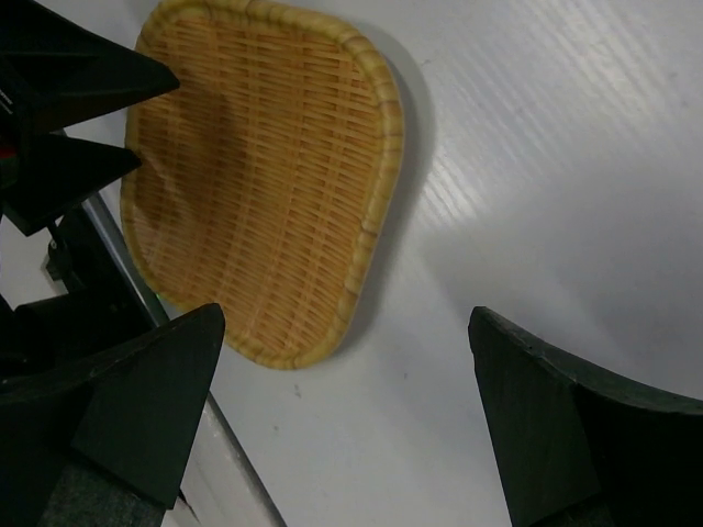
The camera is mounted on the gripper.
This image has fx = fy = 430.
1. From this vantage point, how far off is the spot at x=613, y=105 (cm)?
15.8cm.
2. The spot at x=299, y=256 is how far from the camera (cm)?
23.4cm.
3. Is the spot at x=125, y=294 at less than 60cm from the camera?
Yes.
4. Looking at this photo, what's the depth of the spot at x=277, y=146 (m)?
0.230m.
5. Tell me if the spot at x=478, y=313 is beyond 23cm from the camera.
No.
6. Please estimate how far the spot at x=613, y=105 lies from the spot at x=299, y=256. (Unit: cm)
15.8cm.
